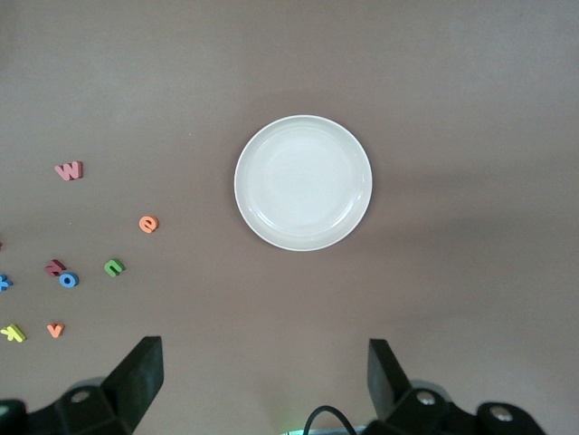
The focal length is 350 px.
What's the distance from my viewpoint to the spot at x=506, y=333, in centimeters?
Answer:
60 centimeters.
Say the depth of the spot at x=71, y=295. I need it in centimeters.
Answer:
58 centimeters.
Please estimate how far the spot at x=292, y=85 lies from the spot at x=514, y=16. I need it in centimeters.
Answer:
31 centimeters.
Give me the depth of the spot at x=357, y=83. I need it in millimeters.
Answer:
487 millimeters.
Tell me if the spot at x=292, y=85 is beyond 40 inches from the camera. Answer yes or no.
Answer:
No.
